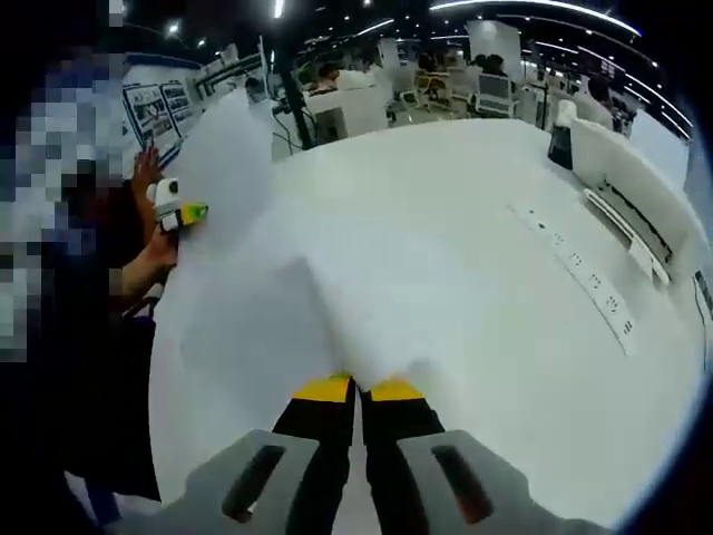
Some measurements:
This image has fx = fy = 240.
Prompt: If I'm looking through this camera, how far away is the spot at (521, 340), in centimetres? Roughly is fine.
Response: It's roughly 17 cm from the lens.

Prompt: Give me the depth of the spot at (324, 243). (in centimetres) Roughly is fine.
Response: That's 30 cm.

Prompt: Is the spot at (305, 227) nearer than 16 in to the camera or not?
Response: yep

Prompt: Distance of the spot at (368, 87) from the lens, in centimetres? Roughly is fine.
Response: Approximately 149 cm.

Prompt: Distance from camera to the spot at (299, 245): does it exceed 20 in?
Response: nope

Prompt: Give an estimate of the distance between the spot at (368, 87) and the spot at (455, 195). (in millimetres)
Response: About 1813 mm.

